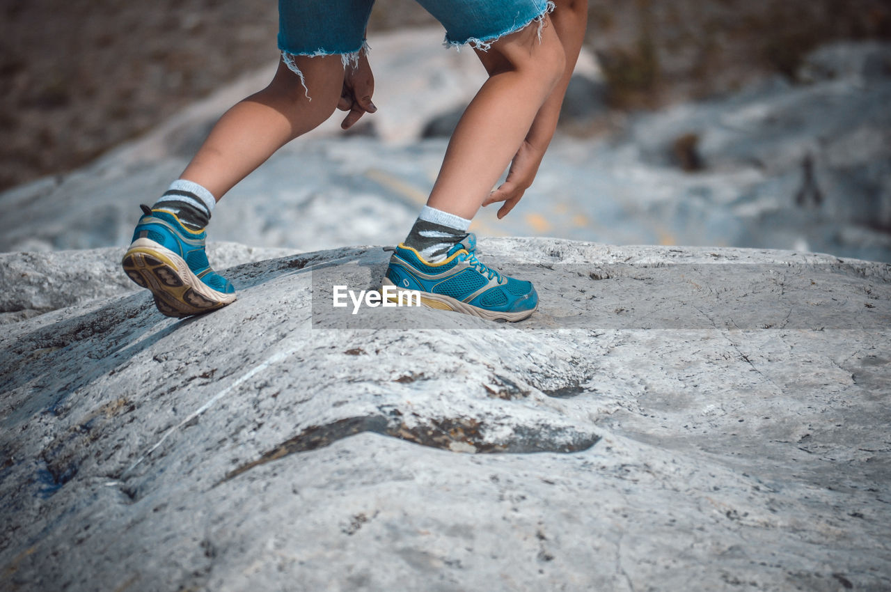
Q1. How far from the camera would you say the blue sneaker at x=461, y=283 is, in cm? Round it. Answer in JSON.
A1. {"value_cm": 130}

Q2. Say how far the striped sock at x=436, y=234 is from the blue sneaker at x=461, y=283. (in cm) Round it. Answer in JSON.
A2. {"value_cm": 9}

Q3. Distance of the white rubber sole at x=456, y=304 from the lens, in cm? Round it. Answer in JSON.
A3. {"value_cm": 131}

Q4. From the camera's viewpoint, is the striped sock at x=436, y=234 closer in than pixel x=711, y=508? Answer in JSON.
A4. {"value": false}

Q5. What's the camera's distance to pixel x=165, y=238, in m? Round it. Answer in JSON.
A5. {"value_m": 1.19}

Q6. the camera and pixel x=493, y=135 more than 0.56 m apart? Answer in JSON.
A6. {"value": true}

